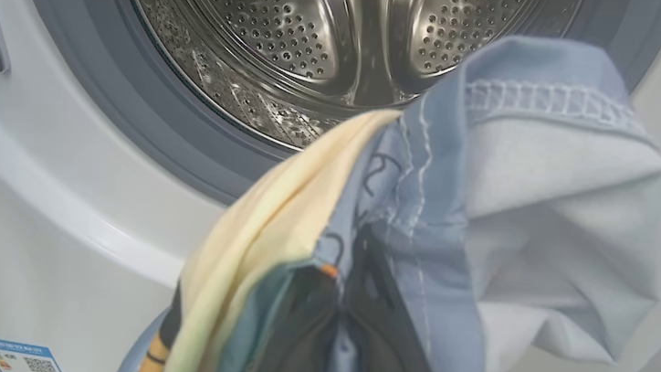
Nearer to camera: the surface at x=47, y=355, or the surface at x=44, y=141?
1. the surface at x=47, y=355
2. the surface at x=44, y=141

2

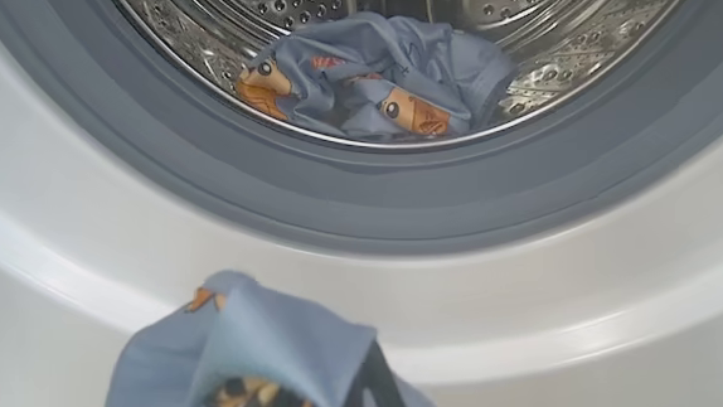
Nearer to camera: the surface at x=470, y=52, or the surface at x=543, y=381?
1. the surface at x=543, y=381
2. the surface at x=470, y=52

1

